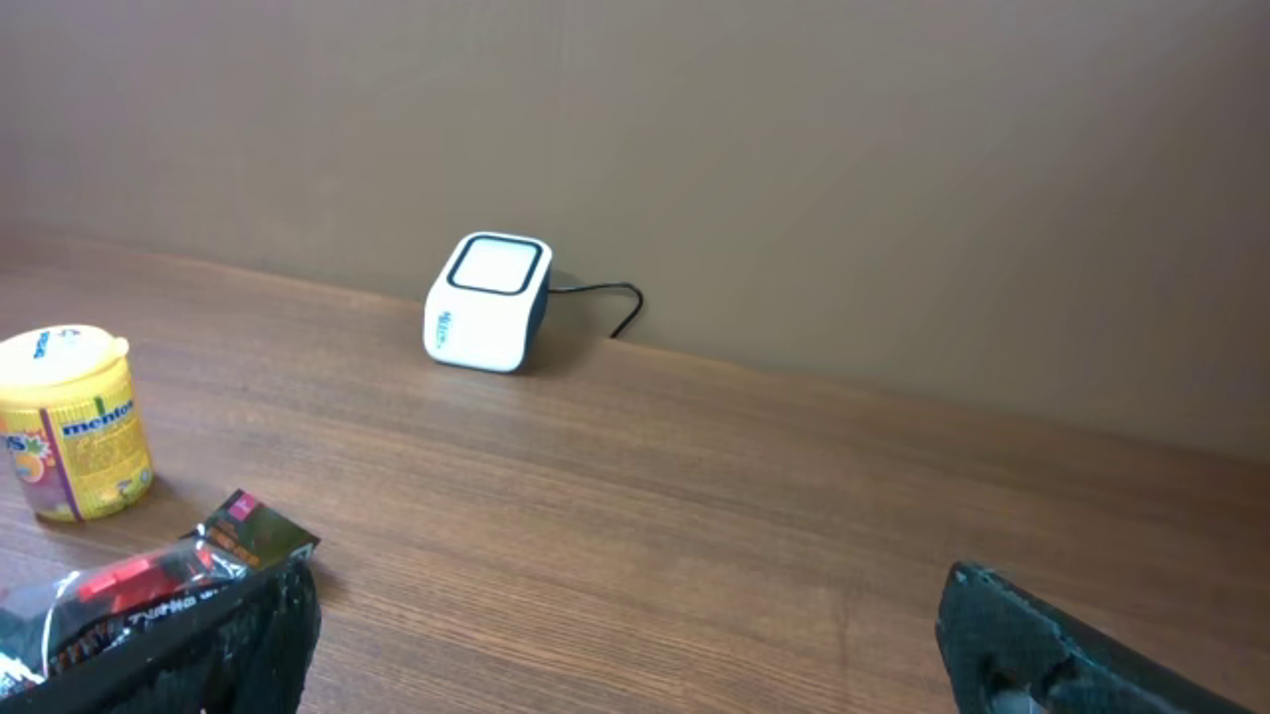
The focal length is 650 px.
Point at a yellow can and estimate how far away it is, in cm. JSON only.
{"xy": [68, 405], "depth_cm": 31.5}
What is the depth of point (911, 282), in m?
0.588
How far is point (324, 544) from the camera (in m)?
0.351
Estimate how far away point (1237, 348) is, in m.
0.556
